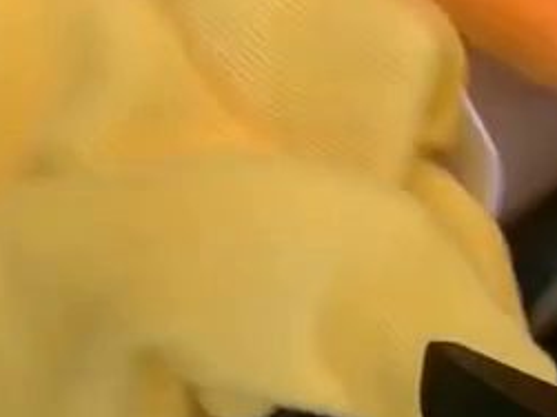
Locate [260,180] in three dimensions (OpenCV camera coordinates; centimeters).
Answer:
(-0.4, -0.5, 14.7)

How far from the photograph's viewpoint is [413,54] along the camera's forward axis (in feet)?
0.563

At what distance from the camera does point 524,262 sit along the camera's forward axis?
0.301 metres

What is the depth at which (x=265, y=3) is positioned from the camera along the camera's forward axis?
16.2 cm

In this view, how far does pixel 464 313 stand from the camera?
0.161 meters

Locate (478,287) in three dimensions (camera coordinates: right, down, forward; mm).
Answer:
(41, 17, 165)

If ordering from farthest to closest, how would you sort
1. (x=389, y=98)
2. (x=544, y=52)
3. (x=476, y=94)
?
(x=476, y=94), (x=544, y=52), (x=389, y=98)

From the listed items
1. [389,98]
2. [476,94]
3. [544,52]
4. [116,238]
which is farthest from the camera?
[476,94]

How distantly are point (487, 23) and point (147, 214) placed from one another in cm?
15.5

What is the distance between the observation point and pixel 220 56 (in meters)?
0.160

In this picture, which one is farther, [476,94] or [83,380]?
[476,94]

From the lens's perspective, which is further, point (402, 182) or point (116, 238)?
point (402, 182)

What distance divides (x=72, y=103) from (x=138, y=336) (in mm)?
52

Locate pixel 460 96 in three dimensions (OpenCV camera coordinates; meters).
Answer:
(0.042, -0.027, 0.186)

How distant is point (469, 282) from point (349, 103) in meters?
0.047

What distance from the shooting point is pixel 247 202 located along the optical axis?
5.78 inches

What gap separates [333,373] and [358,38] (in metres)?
0.074

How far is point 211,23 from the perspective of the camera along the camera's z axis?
0.521 feet

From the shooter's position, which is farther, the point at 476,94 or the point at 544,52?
the point at 476,94

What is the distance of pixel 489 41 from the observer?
26.0 centimetres

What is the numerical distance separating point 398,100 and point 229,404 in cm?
7.8

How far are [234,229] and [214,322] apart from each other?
20mm

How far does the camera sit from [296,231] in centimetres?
14.9
